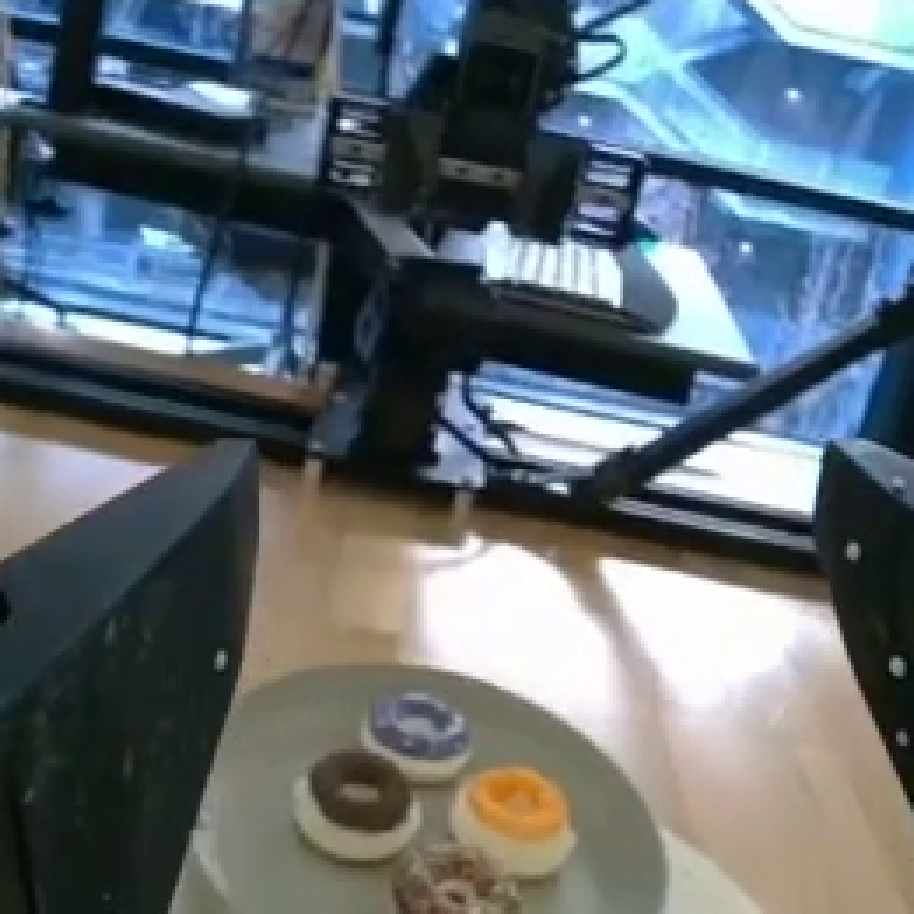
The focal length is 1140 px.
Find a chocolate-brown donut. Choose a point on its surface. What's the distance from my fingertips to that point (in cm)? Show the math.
Where the fingertips would meet: at (553, 495), depth: about 11.0 cm
Chocolate-brown donut: at (362, 796), depth: about 45.8 cm
Ahead = object depth - fingertip depth = 45.8 - 11.0 = 34.8 cm
Right of the fingertips: about -4.5 cm
Down from the fingertips: about 18.3 cm
Total distance = sqrt(ahead^2 + right^2 + down^2) = sqrt(34.8^2 + (-4.5)^2 + 18.3^2) = 39.6 cm
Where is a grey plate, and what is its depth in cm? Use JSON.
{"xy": [292, 719], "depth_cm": 49.6}
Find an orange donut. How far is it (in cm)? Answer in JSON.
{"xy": [520, 803], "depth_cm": 47.5}
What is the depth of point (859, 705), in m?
0.660
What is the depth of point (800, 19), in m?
3.506
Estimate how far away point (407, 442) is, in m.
0.823
